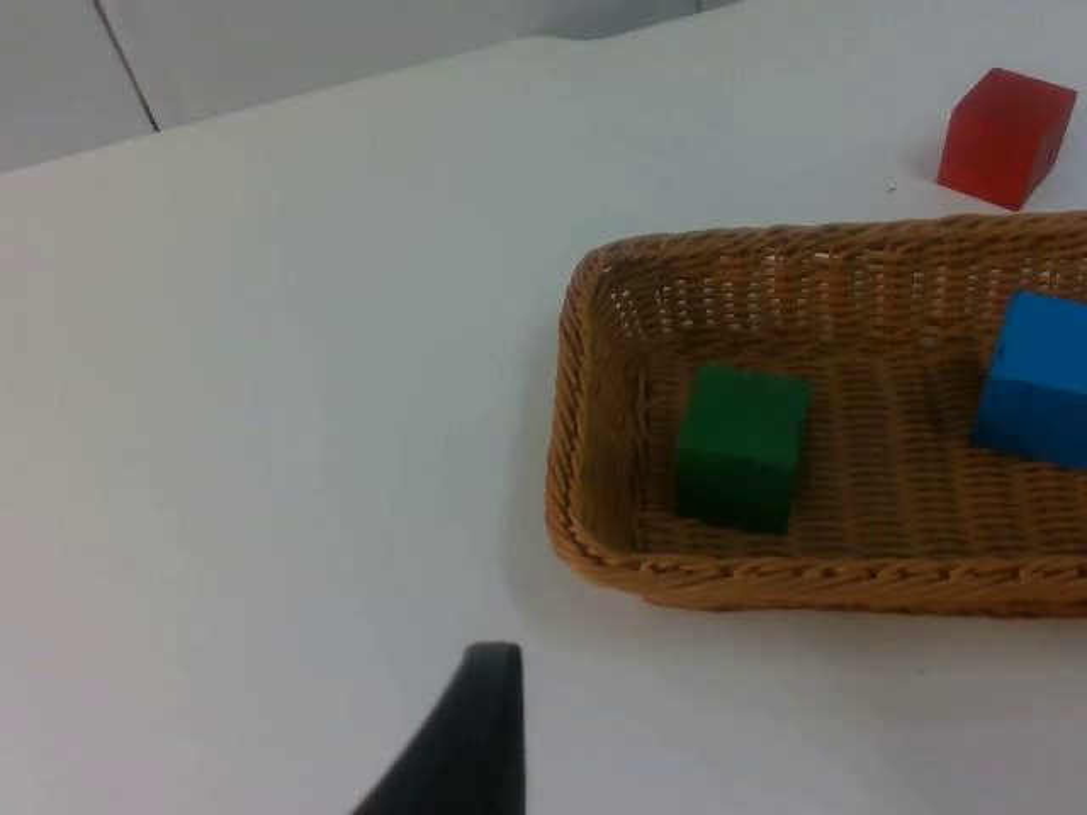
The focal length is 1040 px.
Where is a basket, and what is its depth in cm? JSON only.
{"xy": [919, 522], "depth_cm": 44.9}
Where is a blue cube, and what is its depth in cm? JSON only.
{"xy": [1031, 411], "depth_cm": 43.8}
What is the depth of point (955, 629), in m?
0.424
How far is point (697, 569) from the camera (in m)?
0.382
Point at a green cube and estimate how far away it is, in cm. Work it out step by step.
Pixel: (737, 449)
Edge pixels: (726, 525), (751, 373)
Size in the image = sqrt((751 - 726)^2 + (525 - 373)^2) = 154 px
Real size ≈ 6.6 cm
Distance = focal length * real size / size in the image = 1040 * 6.6 / 154 = 44.6 cm
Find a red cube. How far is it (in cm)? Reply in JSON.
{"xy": [1006, 131], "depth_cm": 54.8}
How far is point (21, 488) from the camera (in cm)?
52.5
